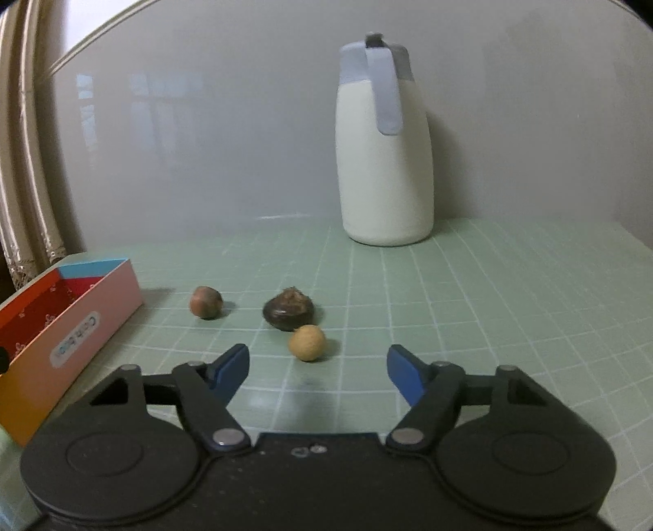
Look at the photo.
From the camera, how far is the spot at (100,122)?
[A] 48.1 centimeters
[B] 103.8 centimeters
[A] 48.1 centimeters

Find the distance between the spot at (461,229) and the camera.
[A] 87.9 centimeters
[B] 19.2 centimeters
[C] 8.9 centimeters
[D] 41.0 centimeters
[D] 41.0 centimeters

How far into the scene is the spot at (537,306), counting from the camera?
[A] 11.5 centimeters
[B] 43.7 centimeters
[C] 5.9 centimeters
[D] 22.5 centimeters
[D] 22.5 centimeters

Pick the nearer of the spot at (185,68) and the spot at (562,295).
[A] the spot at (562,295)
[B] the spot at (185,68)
[A] the spot at (562,295)

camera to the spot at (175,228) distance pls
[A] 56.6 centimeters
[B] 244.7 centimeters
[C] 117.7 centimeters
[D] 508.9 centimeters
[A] 56.6 centimeters

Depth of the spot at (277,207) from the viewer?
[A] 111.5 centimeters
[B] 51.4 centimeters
[B] 51.4 centimeters

